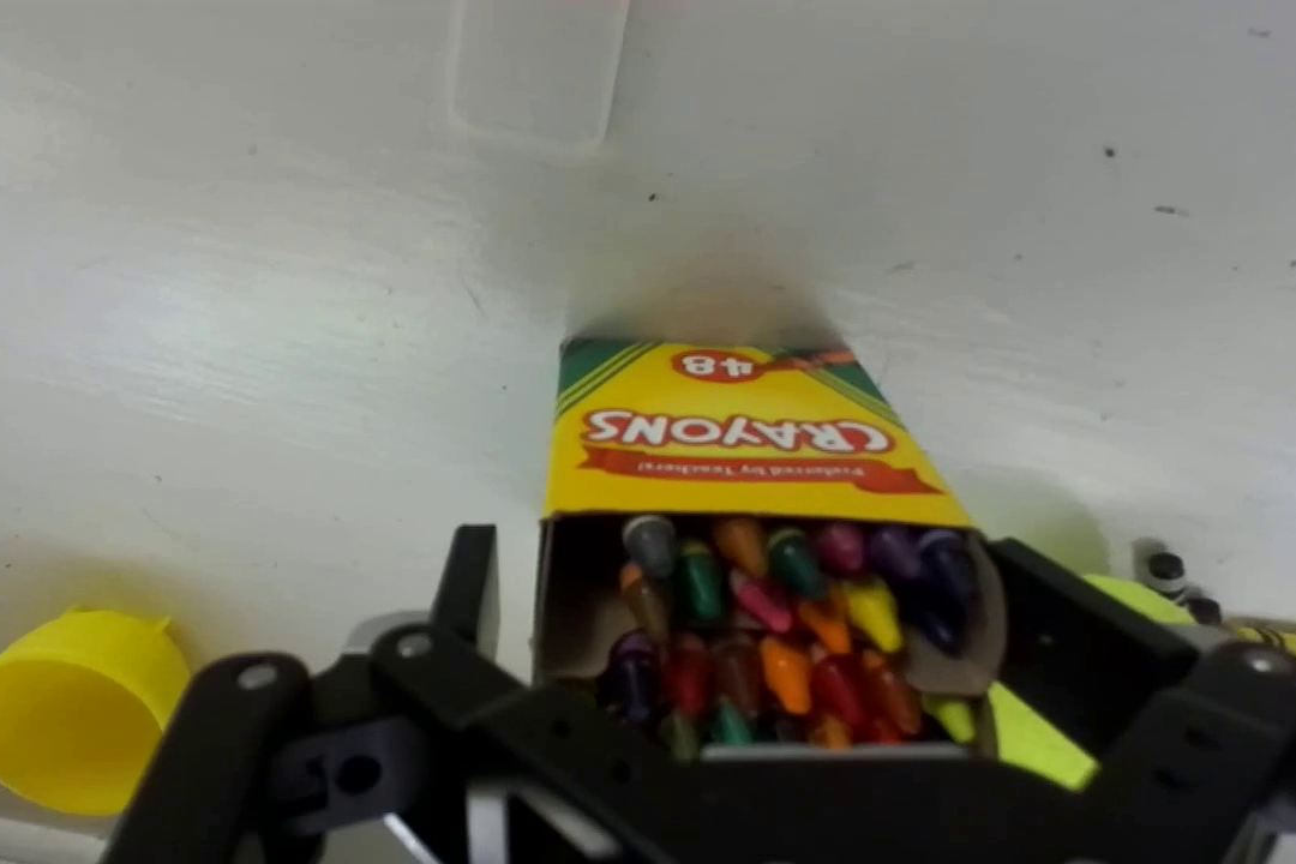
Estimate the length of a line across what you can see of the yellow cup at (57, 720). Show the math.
Physical size: about 5.7 cm
Edge pixels: (20, 795), (113, 611)
Size in the image = sqrt((113 - 20)^2 + (795 - 611)^2) = 206 px
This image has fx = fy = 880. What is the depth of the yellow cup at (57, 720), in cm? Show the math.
Distance from the camera = focal length * physical size / size in the image = 880 * 5.7 / 206 = 24.3 cm
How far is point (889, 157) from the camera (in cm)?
19.5
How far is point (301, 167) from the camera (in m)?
0.204
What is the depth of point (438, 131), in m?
0.198
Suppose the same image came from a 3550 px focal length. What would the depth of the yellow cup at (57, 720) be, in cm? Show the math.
Distance from the camera = focal length * physical size / size in the image = 3550 * 5.7 / 206 = 98.2 cm
